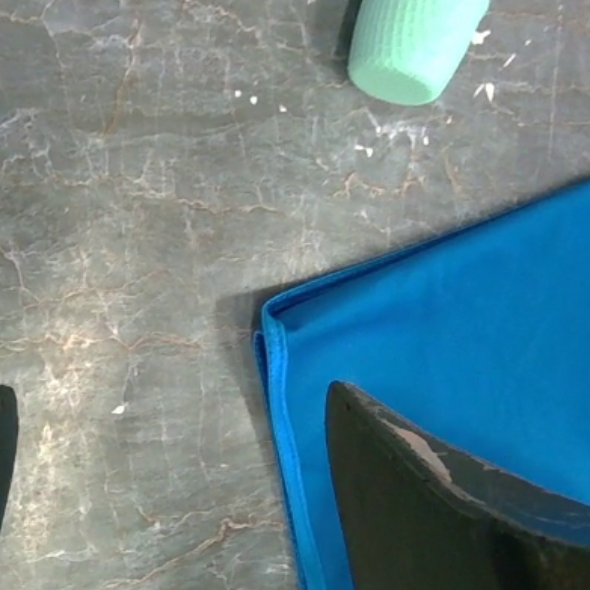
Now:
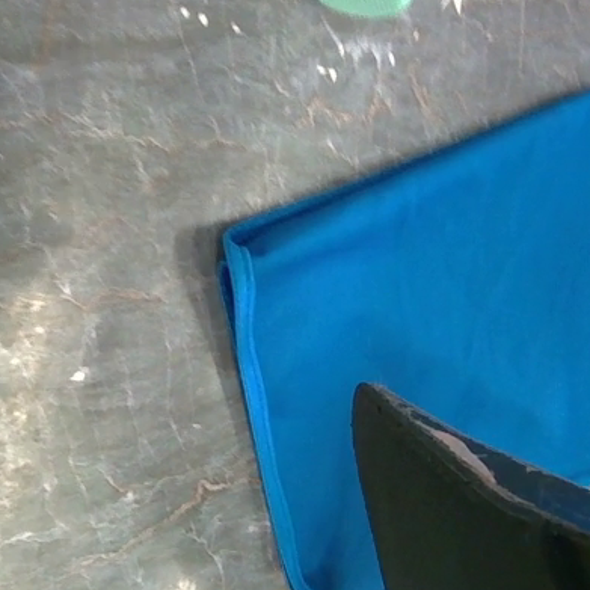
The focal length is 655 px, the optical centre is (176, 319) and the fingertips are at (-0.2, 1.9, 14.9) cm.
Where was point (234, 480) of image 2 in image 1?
[256, 521]
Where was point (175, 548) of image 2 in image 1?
[196, 581]
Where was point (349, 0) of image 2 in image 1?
[385, 89]
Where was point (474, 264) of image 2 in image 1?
[501, 333]
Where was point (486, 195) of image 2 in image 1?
[515, 269]
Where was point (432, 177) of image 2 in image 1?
[462, 249]
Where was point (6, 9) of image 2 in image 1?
[84, 87]
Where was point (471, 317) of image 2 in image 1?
[497, 384]
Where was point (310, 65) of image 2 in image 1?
[348, 144]
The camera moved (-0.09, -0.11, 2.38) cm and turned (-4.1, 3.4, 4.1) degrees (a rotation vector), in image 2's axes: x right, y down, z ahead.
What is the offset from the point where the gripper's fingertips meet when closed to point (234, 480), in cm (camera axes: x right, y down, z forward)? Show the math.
Same point in image 1: (256, 521)
Lens distortion: small
Corrected for the turn = (256, 521) rotated by (4.1, -3.4, -4.1) degrees = (228, 465)
Disparity in y = 465 - 480 = -15 px
Pixels from centre = 465 - 319 = 146 px
Depth = (focal length · move down - pixels from centre · move ahead) / disparity = (655 · (-0.11) - 146 · 2.38) / (-15) = (-72.05 - 347.48) / (-15) = -419.53 / (-15) = 28.0 cm
Right of the camera = (x - centre x) · depth / focal length = (234 - 176) · 28.0 / 655 = 2.5 cm
Down from the camera = (y - centre y) · depth / focal length = (480 - 319) · 28.0 / 655 = 6.9 cm
From the fingertips = (right, down, depth) - fingertips = (2.5, 6.9, 28.0) - (-0.2, 1.9, 14.9) = (2.7, 5.0, 13.1) cm
Between the fingers? no
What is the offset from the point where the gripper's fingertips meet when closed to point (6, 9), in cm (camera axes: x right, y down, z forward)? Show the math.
Same point in image 1: (84, 87)
Lens distortion: small
Corrected for the turn = (84, 87) rotated by (4.1, -3.4, -4.1) degrees = (22, 39)
Disparity in y = 39 - 9 = 30 px
Pixels from centre = 39 - 319 = -280 px
Depth = (focal length · move down - pixels from centre · move ahead) / disparity = (655 · (-0.11) - (-280) · 2.38) / 30 = (-72.05 - (-666.4)) / 30 = 594.35 / 30 = 19.8 cm
Right of the camera = (x - centre x) · depth / focal length = (6 - 176) · 19.8 / 655 = -5.1 cm
Down from the camera = (y - centre y) · depth / focal length = (9 - 319) · 19.8 / 655 = -9.4 cm
From the fingertips = (right, down, depth) - fingertips = (-5.1, -9.4, 19.8) - (-0.2, 1.9, 14.9) = (-4.9, -11.3, 4.9) cm
Between the fingers? no
